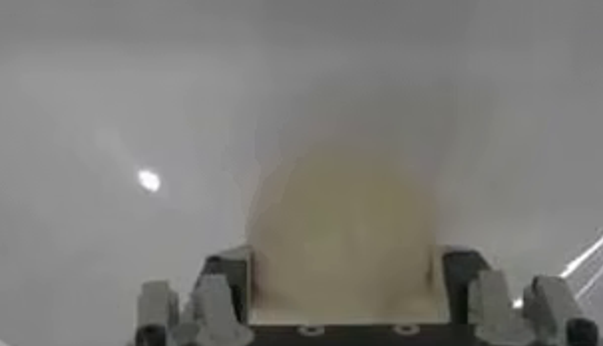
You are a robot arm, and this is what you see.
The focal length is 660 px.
I need to know if the spot at pixel (341,68) is closer than 13 cm to the camera.
=> No
Estimate the distance from the camera to the spot at pixel (554,102). Give it in cm. Digits only.
=> 24.6
how far away is the spot at pixel (192,94) from the camera in this shot
Give it in cm. Digits only.
=> 23.6
How far is the spot at pixel (578,40) from where the picture was taken? Give it in cm. Digits only.
=> 23.9
